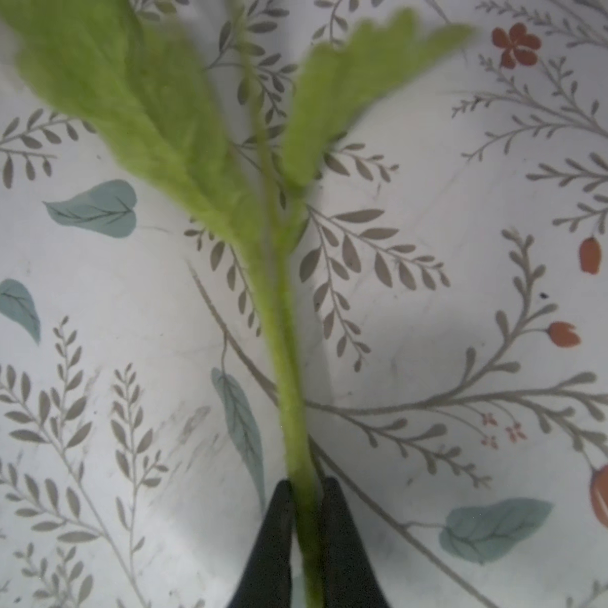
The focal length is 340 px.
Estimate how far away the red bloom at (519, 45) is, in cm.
10.1
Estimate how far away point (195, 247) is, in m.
0.108
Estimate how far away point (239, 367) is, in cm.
10.3
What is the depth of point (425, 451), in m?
0.097
